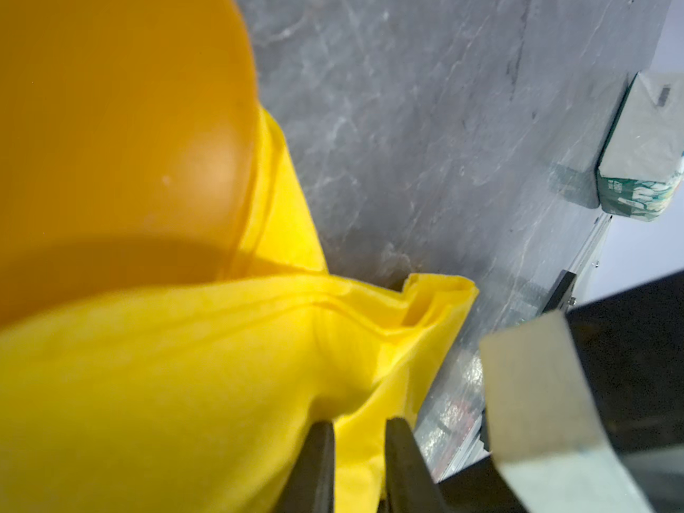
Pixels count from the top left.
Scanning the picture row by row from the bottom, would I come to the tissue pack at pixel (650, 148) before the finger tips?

no

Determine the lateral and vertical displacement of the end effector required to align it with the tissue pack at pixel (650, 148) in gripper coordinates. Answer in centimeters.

right: 24.5 centimeters, up: 2.1 centimeters

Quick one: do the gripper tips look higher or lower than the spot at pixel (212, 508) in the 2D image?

higher

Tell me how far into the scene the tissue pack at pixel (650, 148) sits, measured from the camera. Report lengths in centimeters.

28.8 centimeters

